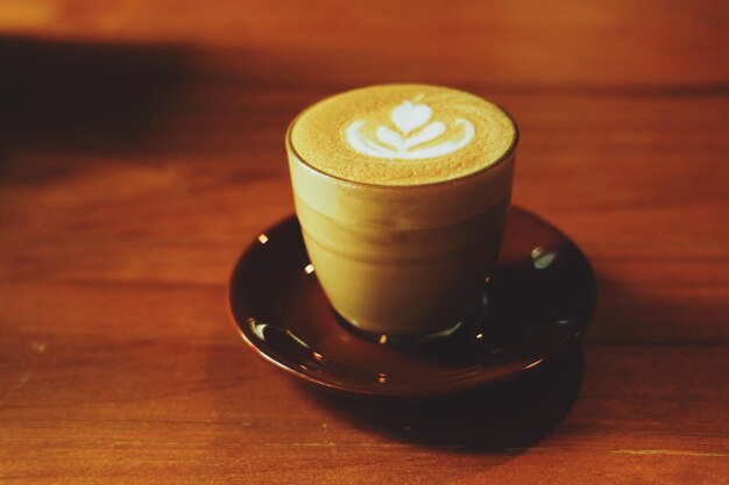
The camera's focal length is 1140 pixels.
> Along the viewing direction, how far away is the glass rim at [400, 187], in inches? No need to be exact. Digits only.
15
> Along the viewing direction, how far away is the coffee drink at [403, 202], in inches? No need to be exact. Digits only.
16
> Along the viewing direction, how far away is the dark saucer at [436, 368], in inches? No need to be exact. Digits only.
17
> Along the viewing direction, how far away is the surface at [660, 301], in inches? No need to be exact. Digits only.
18
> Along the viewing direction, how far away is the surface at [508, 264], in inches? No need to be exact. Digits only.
19
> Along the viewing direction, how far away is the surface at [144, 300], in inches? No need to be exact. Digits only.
19
